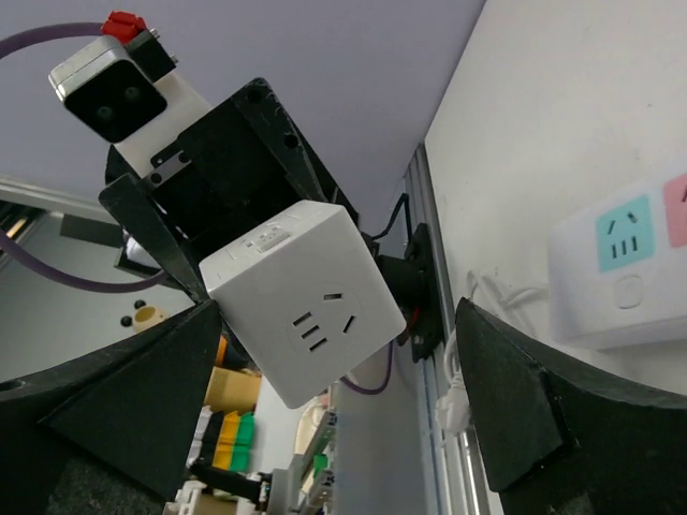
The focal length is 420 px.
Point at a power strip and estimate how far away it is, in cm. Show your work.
Location: (616, 254)
Opposite edges: (617, 193), (617, 346)
Apparent size = 346 − 193 = 153 px
Actual size ≈ 8.2 cm
Distance from the camera = focal length × actual size ÷ apparent size = 420 × 8.2 ÷ 153 = 22.5 cm
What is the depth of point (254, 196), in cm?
25.6
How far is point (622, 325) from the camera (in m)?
0.205
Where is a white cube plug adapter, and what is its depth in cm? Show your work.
Location: (298, 289)
Opposite edges: (241, 339), (370, 255)
Apparent size = √((370 − 241)² + (339 − 255)²) = 154 px
Actual size ≈ 5.7 cm
Distance from the camera = focal length × actual size ÷ apparent size = 420 × 5.7 ÷ 154 = 15.5 cm
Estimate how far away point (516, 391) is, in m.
0.091
